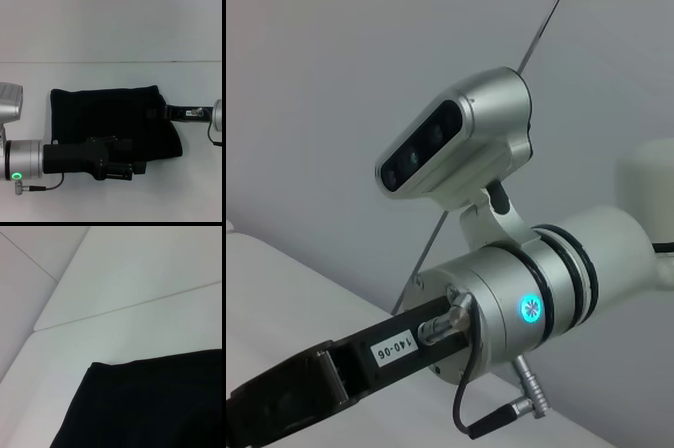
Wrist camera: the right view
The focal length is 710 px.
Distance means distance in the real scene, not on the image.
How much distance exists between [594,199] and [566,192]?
3.2cm

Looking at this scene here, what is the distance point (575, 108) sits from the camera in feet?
2.59

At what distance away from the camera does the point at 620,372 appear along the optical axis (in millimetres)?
808

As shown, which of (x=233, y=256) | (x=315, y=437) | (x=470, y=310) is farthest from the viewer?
(x=233, y=256)

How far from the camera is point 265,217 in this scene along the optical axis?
0.87 m

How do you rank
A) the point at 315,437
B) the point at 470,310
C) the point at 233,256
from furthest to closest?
the point at 233,256
the point at 315,437
the point at 470,310

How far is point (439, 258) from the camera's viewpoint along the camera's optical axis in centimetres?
83.7

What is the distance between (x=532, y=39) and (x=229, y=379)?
1.634 feet

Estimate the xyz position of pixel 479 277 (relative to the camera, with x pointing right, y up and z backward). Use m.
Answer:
(0.015, -0.027, -0.356)

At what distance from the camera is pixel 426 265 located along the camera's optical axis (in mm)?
841

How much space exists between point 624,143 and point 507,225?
17.24 inches

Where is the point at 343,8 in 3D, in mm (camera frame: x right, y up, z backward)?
(-125, 251, -829)

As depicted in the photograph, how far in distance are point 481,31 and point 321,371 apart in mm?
579

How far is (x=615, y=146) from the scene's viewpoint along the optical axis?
78.7cm

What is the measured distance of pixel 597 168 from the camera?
794 millimetres

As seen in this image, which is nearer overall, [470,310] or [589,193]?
[470,310]

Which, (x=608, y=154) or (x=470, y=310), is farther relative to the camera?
(x=608, y=154)

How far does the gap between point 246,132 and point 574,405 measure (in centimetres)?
50.9

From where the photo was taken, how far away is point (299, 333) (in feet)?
2.08

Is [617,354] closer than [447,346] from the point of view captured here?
No

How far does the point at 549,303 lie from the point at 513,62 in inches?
19.23

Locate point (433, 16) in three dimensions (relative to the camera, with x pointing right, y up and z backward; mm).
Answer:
(-19, 235, -812)

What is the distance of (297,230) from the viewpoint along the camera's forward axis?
0.86 metres
